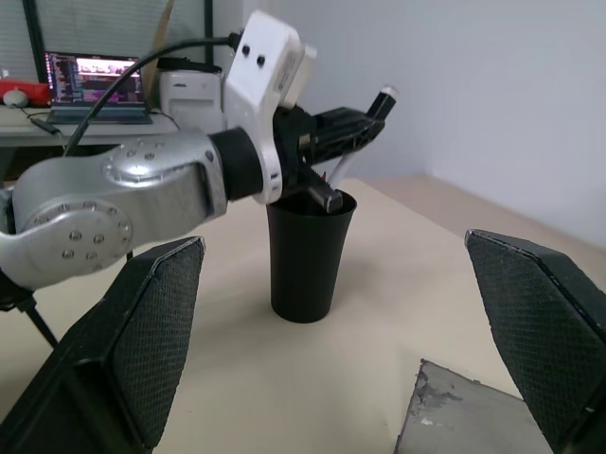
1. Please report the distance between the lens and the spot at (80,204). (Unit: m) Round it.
0.19
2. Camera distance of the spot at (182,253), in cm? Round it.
9
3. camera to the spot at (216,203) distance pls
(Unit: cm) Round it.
23
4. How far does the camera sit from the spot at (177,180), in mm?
211
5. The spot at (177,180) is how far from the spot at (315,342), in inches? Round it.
8
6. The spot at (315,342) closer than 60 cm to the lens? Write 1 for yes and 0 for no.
1
